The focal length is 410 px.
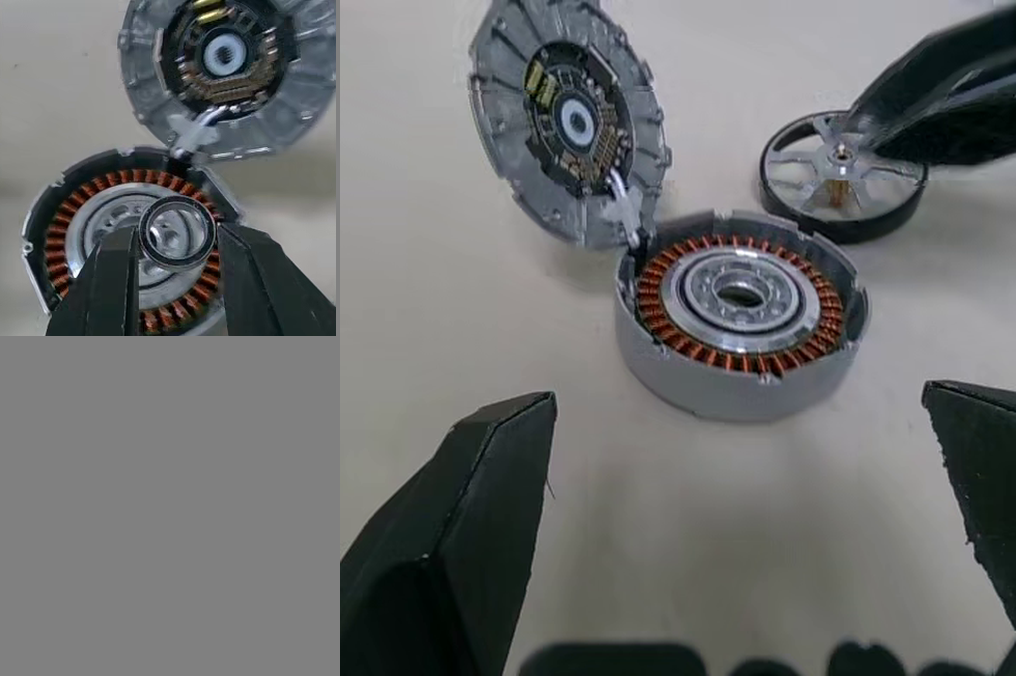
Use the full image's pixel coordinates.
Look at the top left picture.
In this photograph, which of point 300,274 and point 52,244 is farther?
point 52,244

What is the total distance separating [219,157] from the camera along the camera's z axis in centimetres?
17.9

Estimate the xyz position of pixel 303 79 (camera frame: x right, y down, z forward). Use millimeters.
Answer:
(52, -34, 163)

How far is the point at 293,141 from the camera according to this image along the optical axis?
170 millimetres

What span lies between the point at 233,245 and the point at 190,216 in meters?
0.03

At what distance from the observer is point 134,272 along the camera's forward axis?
0.08m

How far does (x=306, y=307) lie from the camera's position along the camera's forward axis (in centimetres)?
7.0

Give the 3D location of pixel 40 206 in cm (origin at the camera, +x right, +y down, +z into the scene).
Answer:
(-5.5, 1.6, 17.1)

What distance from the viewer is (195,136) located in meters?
0.18

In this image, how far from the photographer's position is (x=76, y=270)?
0.526 ft

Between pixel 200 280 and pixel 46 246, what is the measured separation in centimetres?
6.5

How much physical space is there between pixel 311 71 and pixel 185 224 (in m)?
0.09

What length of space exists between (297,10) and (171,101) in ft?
0.19

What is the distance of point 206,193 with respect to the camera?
180 mm

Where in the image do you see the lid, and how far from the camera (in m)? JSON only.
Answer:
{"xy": [235, 51], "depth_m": 0.171}

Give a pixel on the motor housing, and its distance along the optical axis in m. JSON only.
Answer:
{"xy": [78, 241], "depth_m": 0.168}

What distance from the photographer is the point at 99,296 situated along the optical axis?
0.231 ft

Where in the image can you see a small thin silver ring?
(179, 231)
